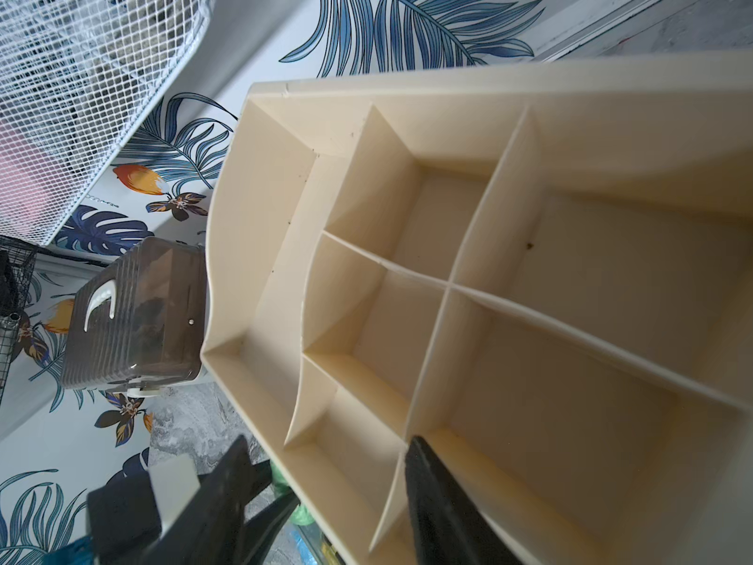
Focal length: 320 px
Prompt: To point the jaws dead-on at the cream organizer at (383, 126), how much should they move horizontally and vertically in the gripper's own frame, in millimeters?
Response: 19 mm to the right, 82 mm up

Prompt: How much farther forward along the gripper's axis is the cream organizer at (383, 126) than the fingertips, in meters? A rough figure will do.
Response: 0.07 m

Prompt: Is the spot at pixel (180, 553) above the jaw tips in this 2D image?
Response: no

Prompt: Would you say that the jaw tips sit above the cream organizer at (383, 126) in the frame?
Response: no

